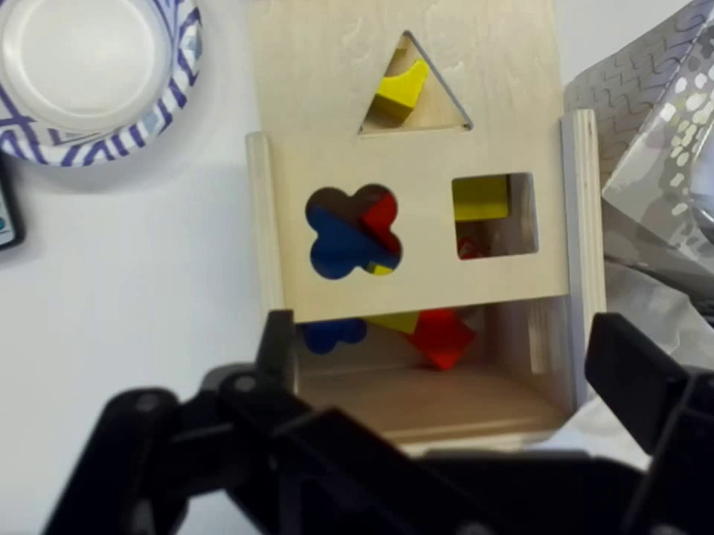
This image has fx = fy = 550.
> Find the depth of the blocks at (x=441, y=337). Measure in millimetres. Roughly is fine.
311 mm.
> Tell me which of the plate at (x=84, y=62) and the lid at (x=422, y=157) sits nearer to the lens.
The lid.
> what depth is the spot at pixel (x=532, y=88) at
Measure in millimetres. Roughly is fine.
230 mm.
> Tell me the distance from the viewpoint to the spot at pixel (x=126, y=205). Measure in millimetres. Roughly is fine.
332 mm.
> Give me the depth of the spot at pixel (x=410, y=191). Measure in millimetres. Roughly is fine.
224 mm.
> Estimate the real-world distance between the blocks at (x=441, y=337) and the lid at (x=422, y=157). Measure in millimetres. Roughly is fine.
123 mm.
